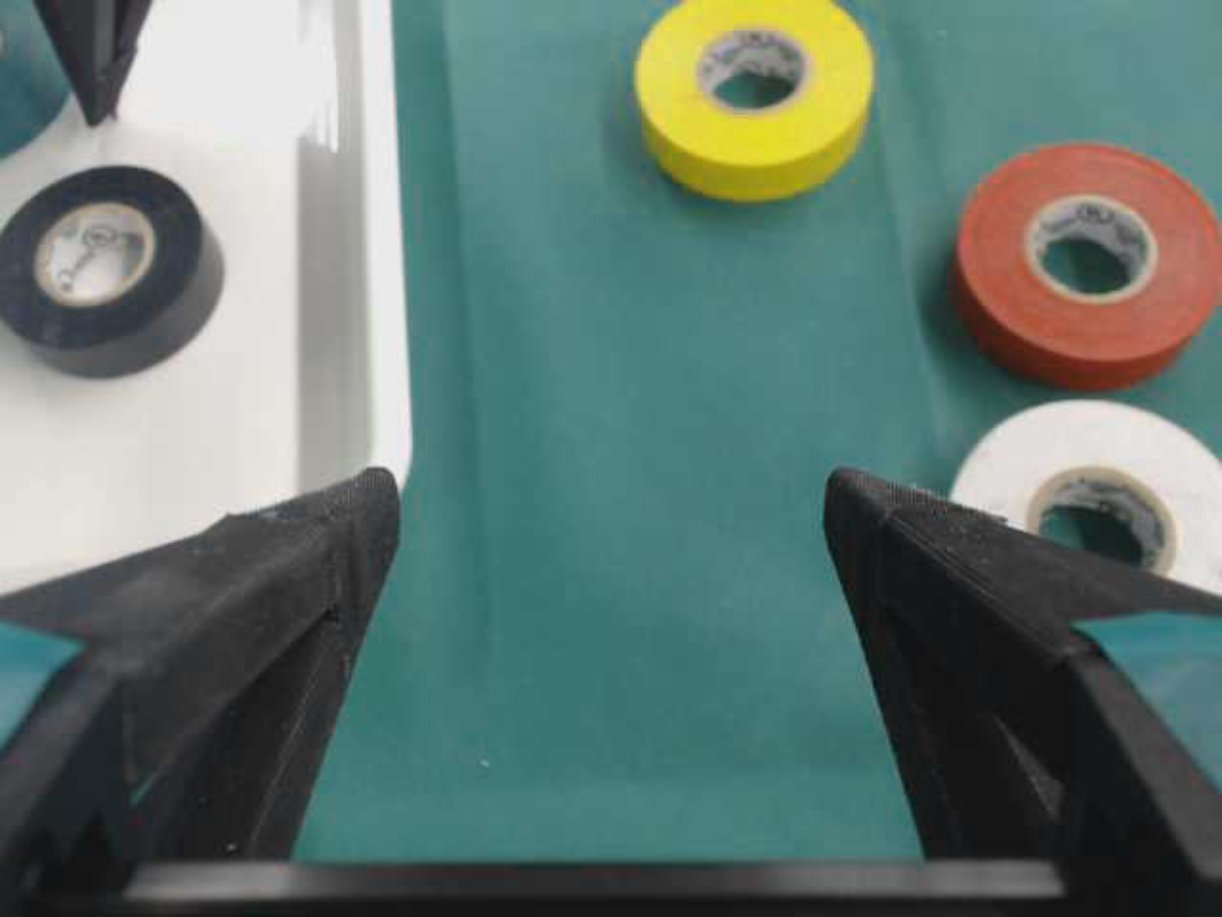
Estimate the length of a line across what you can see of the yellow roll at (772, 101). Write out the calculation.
Real size ~ 7.2 cm
Opposite edges: (638, 101), (869, 101)
Apparent size = 869 - 638 = 231 px
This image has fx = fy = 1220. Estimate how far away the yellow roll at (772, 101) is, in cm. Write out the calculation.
Distance = focal length * real size / apparent size = 1220 * 7.2 / 231 = 38.0 cm
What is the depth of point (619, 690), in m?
0.322
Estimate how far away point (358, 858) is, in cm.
31.0
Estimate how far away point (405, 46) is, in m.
0.425
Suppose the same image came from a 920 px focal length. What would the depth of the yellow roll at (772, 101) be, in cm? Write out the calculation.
Distance = focal length * real size / apparent size = 920 * 7.2 / 231 = 28.7 cm
